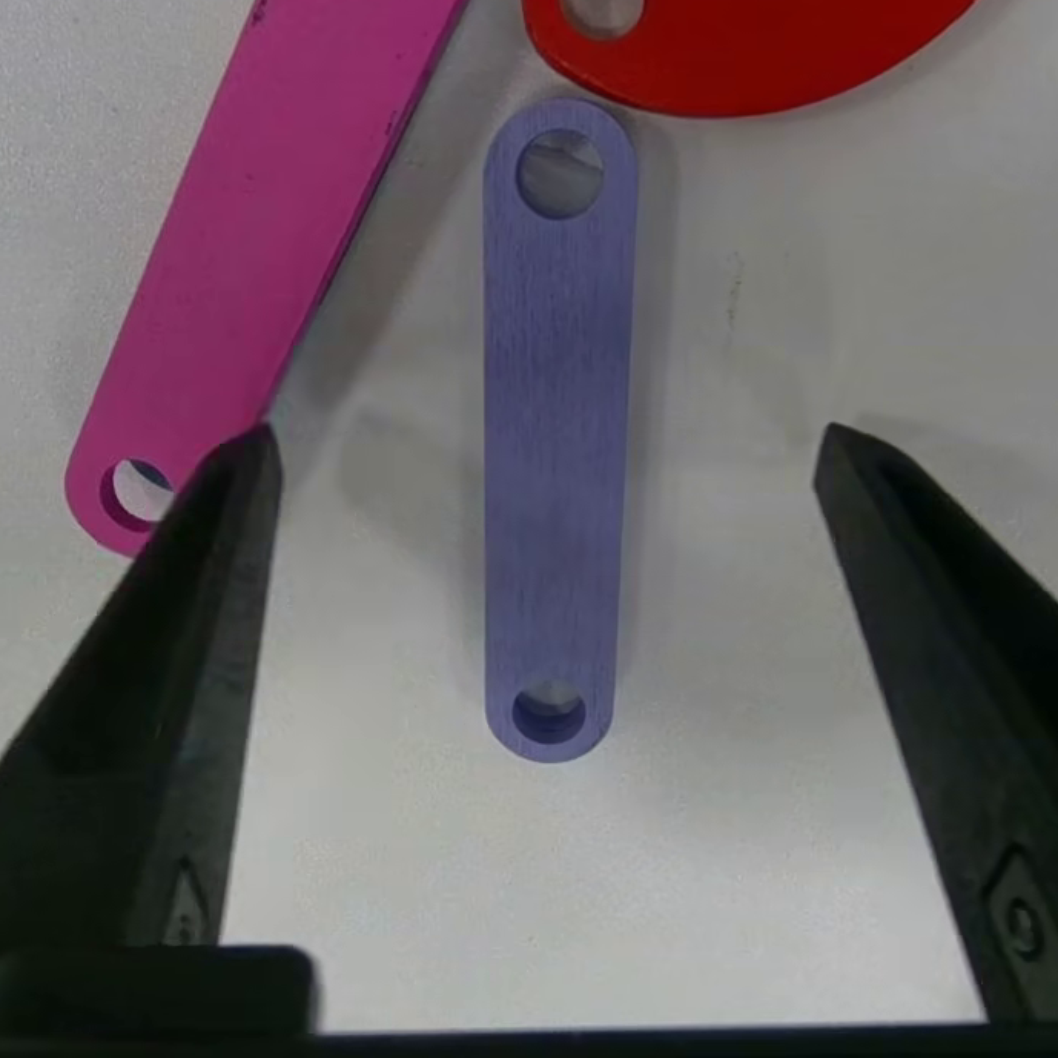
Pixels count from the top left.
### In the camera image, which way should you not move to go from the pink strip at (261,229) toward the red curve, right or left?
left

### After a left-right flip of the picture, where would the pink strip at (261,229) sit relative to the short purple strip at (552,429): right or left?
right

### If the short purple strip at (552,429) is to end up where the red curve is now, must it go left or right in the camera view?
right

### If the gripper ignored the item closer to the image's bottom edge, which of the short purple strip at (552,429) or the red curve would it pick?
the red curve

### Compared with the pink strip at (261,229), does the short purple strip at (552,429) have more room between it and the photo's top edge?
yes

